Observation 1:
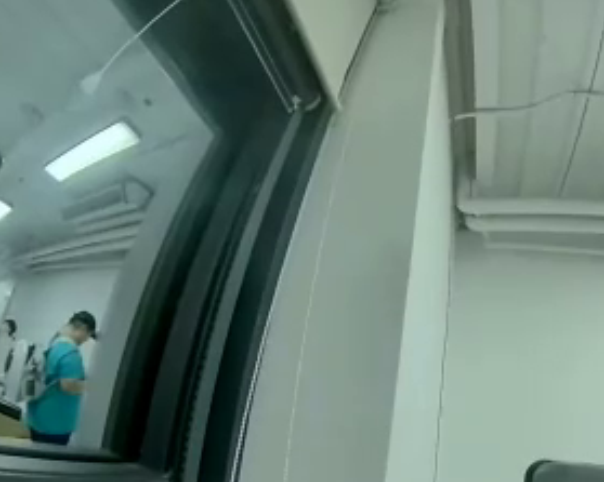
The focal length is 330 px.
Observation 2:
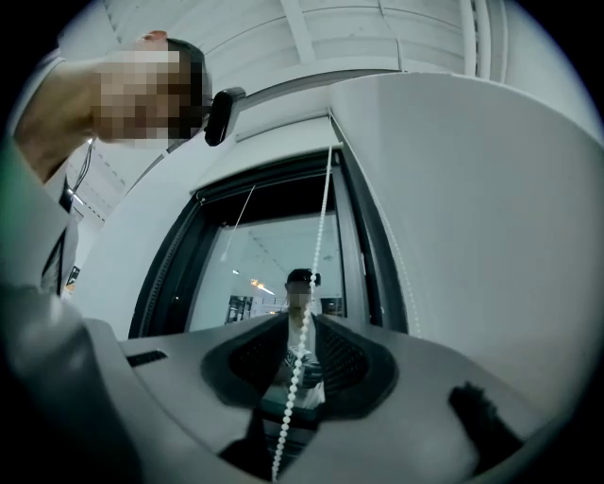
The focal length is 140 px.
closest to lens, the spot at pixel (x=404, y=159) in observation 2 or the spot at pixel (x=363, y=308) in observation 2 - The spot at pixel (x=404, y=159) in observation 2.
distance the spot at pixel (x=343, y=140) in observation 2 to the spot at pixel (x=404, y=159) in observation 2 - 18.2 inches.
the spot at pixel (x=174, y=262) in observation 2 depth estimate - 18.5 inches.
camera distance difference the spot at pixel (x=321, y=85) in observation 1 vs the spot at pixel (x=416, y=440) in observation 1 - 9.4 inches.
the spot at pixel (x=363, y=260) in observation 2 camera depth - 10.4 inches.
